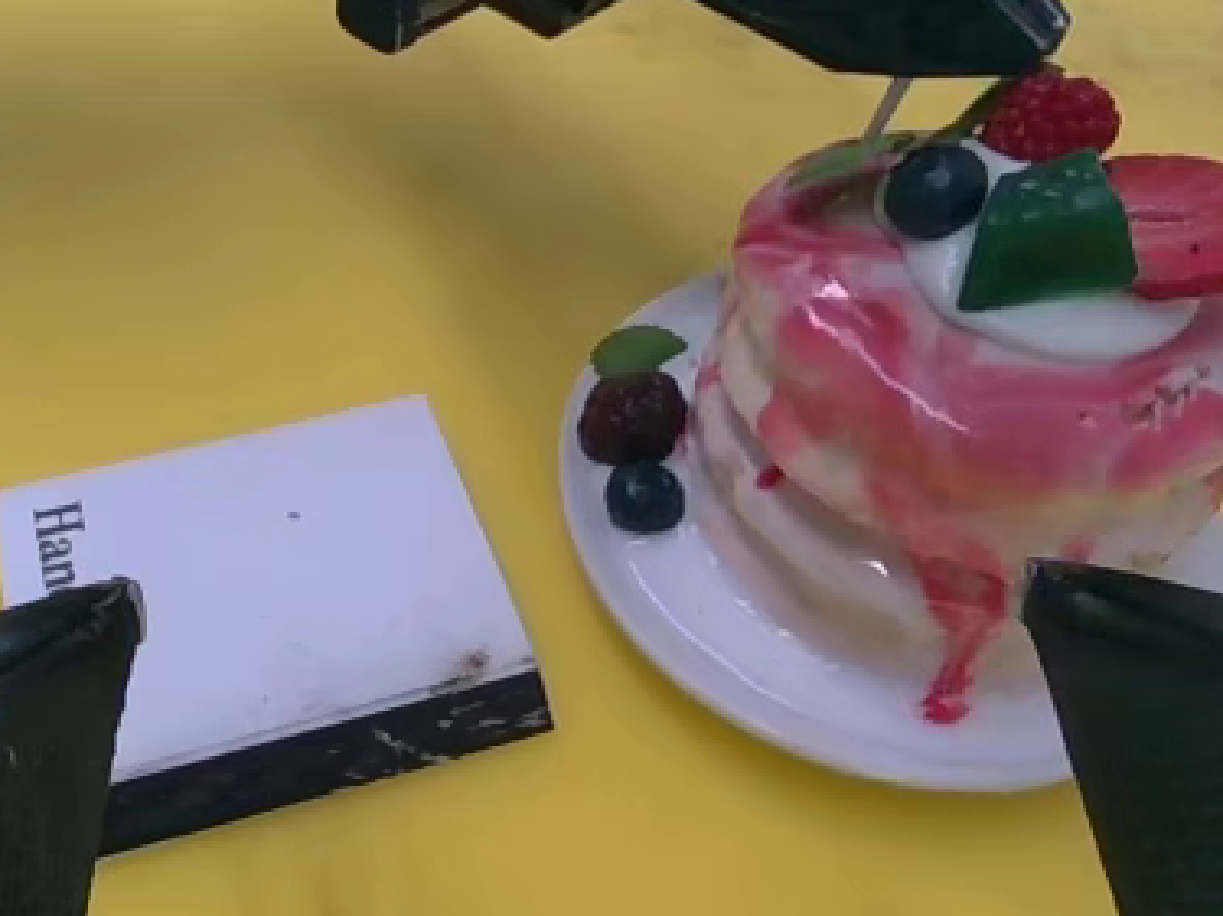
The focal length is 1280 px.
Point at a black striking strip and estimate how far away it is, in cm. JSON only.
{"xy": [448, 728], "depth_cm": 21.0}
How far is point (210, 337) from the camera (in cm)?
26.7
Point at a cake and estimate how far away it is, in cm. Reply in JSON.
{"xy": [996, 353], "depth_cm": 17.4}
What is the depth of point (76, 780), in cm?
8.7
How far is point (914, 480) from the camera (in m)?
0.180
